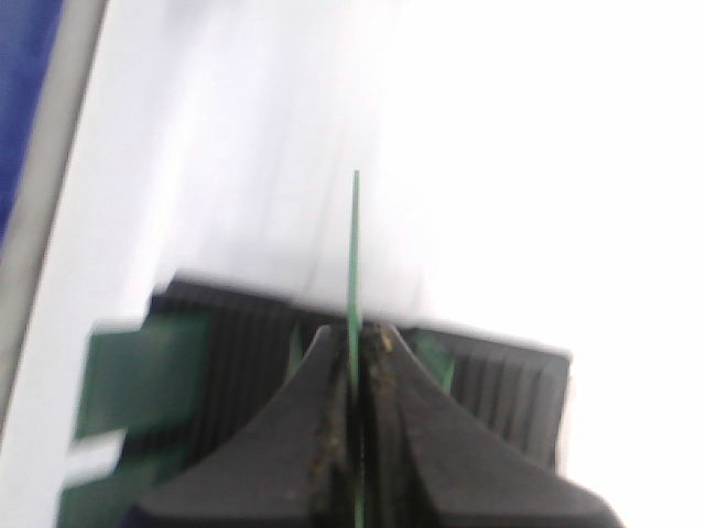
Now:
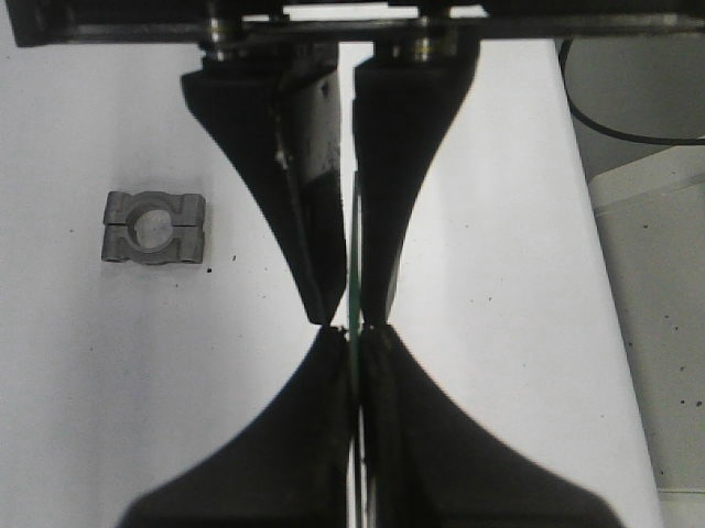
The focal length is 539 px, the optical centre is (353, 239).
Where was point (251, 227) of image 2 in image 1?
out of view
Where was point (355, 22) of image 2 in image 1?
moved
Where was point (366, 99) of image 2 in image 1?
moved
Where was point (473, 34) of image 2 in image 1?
moved
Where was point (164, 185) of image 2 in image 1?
out of view
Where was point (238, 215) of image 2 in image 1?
out of view
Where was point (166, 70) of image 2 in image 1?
out of view
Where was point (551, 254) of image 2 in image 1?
out of view
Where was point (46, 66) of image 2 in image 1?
out of view
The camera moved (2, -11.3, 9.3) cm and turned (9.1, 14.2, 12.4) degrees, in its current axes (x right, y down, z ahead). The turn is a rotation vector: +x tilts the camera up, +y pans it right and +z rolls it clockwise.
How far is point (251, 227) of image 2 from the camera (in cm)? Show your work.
Same point in image 1: out of view, so can't triangulate
Estimated depth: about 30.2 cm
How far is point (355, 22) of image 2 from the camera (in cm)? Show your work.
Same point in image 1: it moved, so can't triangulate
Estimated depth: about 10.3 cm
